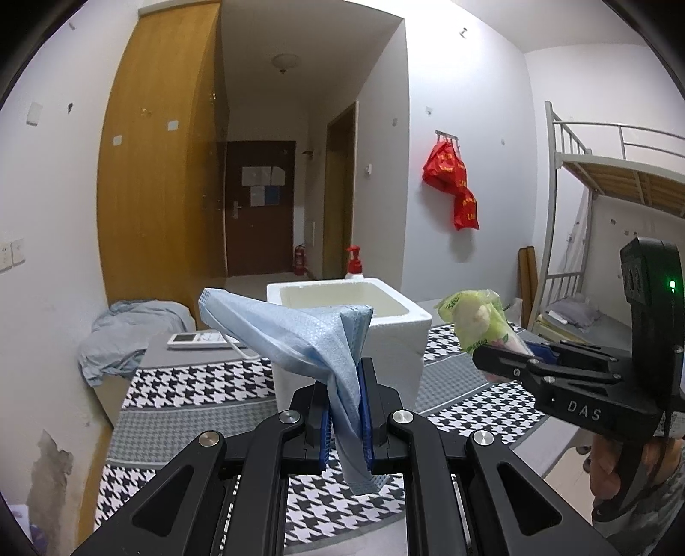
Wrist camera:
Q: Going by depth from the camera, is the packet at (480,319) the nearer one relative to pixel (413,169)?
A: yes
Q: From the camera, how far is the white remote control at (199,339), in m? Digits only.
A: 0.496
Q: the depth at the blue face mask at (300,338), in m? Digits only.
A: 0.088
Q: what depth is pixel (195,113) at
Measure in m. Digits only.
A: 1.061
